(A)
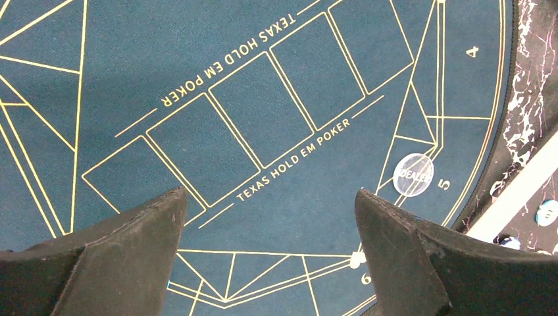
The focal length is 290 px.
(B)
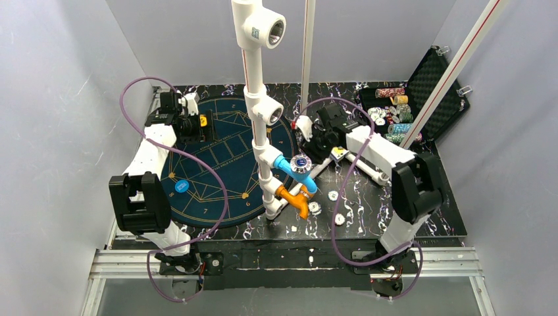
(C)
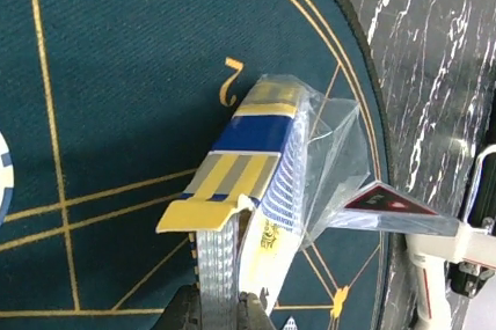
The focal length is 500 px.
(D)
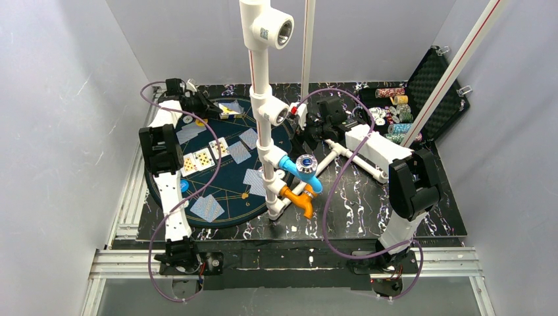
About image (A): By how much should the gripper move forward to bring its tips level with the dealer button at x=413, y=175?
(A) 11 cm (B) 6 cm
A
